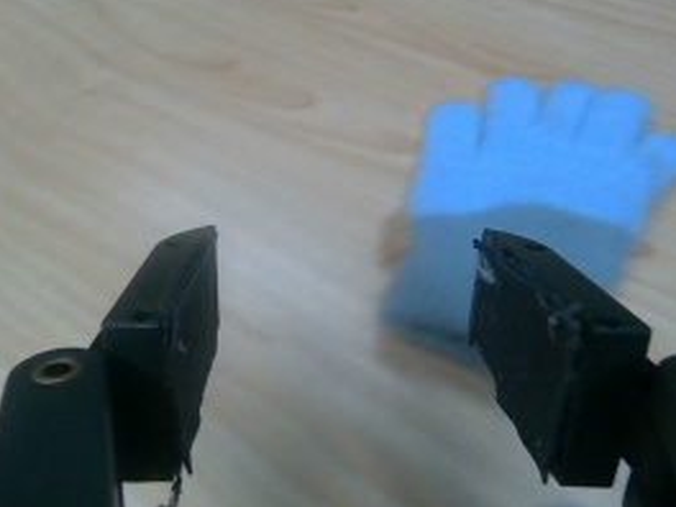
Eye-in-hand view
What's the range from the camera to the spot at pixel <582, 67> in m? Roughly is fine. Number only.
0.24
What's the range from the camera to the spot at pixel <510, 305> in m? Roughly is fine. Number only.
0.09
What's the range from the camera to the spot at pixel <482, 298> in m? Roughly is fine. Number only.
0.10
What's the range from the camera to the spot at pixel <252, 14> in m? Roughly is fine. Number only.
0.26
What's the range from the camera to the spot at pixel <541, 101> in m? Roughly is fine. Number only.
0.22
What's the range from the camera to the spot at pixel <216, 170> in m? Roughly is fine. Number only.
0.21
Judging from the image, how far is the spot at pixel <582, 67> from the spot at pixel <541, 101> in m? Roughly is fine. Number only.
0.04
